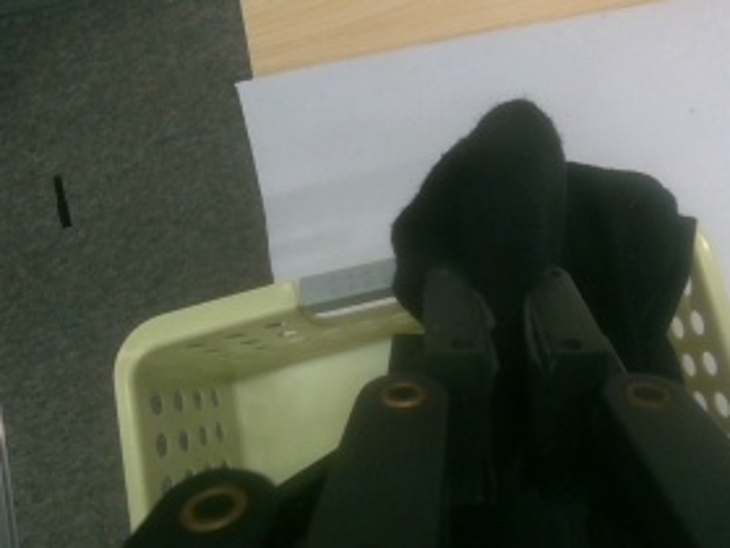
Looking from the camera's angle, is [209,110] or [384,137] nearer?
[384,137]

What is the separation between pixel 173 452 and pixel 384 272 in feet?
0.334

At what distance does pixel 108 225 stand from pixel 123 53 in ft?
1.073

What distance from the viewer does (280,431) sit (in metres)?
0.276

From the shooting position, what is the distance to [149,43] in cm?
110.0

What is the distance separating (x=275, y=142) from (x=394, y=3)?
0.375ft

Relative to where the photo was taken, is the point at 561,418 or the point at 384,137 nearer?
the point at 561,418

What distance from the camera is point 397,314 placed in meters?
0.237

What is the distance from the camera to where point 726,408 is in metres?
0.187

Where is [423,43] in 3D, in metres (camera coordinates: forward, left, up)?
(0.325, -0.034, 0.133)

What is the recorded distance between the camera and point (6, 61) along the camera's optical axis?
1.129 meters

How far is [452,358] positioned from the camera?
0.080 m

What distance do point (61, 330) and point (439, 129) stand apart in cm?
93.3

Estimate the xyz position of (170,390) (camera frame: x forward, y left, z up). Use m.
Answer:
(0.225, 0.072, -0.044)

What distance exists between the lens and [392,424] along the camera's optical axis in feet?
0.221

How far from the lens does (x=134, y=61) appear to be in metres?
1.097

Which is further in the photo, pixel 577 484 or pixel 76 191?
pixel 76 191

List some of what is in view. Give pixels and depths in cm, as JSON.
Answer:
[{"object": "pale yellow perforated plastic basket", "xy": [178, 395], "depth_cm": 23.0}]
